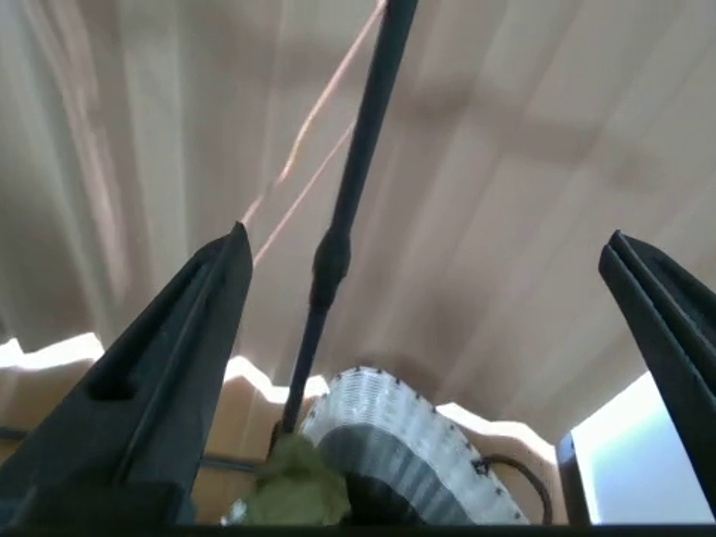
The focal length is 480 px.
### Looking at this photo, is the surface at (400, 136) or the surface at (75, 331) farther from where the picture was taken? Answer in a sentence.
The surface at (75, 331) is the more distant one.

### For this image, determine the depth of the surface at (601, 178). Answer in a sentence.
The surface at (601, 178) sits about 767 mm away.

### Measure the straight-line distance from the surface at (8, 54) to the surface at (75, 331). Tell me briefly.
Close to 680 mm.

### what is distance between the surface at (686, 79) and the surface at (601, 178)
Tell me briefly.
Just about 183 mm.

